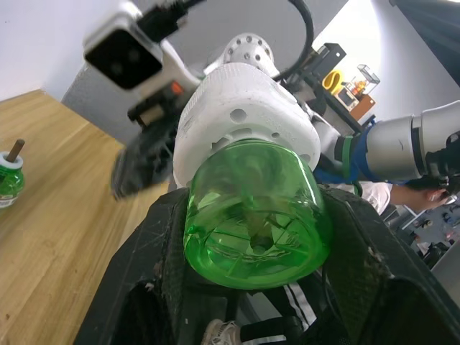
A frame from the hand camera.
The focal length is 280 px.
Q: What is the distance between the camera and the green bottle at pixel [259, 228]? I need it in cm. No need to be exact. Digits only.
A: 8
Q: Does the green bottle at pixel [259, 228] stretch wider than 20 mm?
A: Yes
